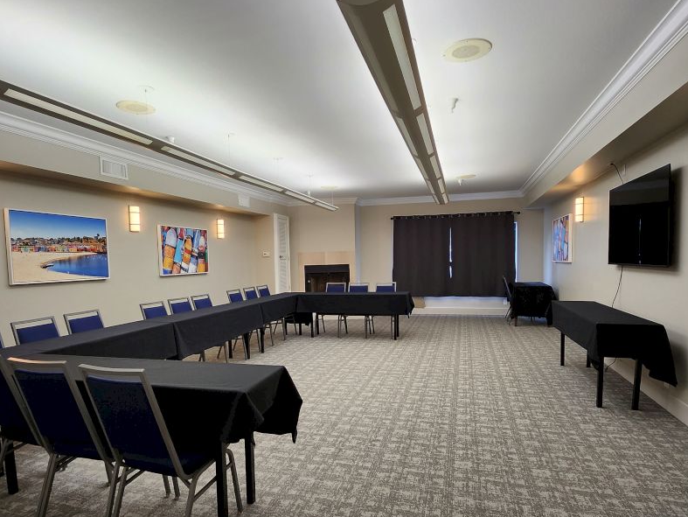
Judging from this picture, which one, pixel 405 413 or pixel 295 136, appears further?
pixel 295 136

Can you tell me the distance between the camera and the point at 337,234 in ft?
32.4

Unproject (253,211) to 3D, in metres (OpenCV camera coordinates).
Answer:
(-1.83, -0.91, 8.38)

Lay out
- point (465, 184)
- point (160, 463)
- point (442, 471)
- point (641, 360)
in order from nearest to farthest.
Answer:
point (160, 463) → point (442, 471) → point (641, 360) → point (465, 184)

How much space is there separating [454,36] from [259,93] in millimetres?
1669

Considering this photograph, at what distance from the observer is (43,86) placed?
3.42m

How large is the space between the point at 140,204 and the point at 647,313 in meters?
6.43

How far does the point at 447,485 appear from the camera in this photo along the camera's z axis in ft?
7.56

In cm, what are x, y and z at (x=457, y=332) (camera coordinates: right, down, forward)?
(206, 138, 728)

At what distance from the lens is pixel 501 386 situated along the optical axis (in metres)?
4.12

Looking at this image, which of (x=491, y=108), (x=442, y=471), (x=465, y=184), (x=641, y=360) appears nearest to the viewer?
(x=442, y=471)

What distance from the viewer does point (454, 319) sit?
29.3 ft

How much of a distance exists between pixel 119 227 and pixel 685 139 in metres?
6.35

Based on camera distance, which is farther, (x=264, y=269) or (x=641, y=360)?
(x=264, y=269)

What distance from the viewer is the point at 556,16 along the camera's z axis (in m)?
2.65

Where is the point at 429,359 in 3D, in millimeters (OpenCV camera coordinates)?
(1131, 1363, 5269)

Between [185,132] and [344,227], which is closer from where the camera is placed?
[185,132]

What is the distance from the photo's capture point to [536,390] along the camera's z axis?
13.0 ft

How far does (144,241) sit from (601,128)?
5.96 meters

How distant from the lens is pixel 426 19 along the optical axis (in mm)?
2673

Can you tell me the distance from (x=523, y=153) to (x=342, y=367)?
4.00m

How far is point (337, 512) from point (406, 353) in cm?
371

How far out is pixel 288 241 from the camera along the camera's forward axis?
9930mm
